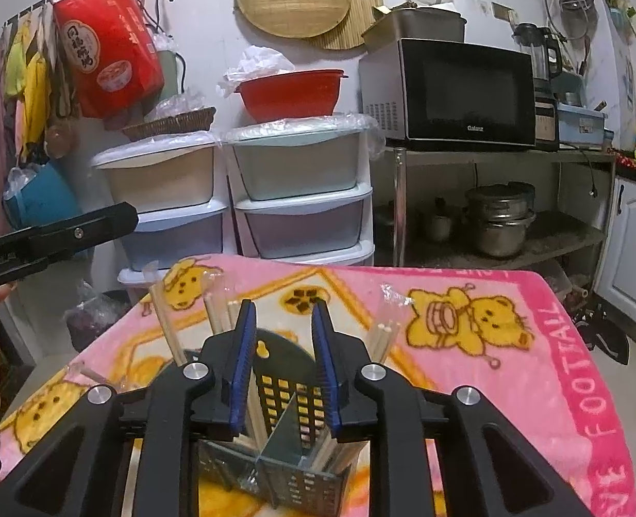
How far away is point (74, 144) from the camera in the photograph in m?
0.804

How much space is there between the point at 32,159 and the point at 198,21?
2.390 ft

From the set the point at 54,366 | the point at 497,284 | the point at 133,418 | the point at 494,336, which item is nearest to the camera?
the point at 133,418

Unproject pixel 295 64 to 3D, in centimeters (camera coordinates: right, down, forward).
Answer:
(-6.1, -63.0, 89.6)

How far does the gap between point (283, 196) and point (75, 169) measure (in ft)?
2.629

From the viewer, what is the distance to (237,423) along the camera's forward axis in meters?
0.065

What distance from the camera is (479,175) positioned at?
46.29 inches

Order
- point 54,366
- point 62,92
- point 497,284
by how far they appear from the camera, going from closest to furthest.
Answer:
point 497,284 < point 62,92 < point 54,366

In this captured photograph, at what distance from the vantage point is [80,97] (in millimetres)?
649

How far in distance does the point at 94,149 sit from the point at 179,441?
3.784 feet

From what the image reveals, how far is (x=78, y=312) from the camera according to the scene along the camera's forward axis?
2.817ft

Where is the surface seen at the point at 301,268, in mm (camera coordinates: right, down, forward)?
(-34, 21, 669)

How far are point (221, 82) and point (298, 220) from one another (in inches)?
17.12

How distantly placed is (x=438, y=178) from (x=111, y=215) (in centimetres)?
119.7

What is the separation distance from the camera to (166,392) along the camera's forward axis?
6.6 cm

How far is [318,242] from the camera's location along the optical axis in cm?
81.5

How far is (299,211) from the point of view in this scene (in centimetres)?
72.5

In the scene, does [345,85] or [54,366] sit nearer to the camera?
[345,85]

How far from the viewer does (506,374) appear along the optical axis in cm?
34.5

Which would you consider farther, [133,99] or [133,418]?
[133,99]

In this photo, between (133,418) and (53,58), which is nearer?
(133,418)

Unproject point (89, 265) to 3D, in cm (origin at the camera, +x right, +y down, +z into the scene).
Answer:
(-88.2, 4.7, 100.2)

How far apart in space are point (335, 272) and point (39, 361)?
5.015 feet
